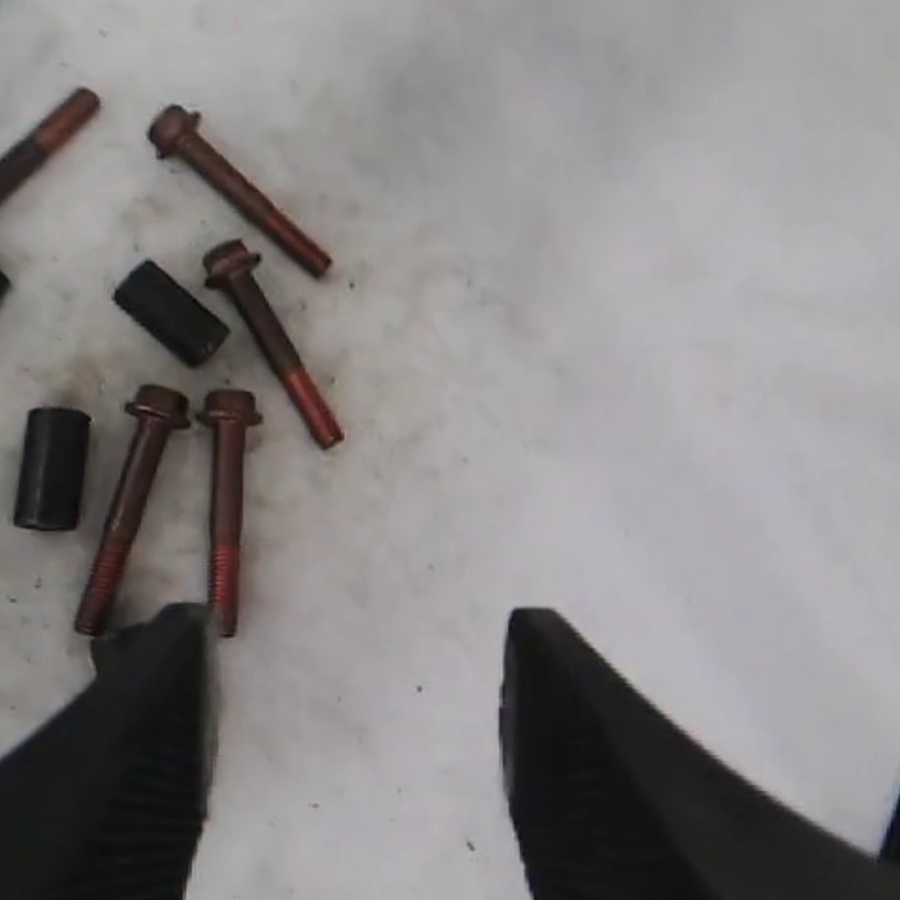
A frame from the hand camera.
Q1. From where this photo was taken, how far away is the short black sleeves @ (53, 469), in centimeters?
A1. 26.4 centimeters from the camera.

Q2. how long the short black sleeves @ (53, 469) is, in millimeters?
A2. It measures roughly 35 millimeters.

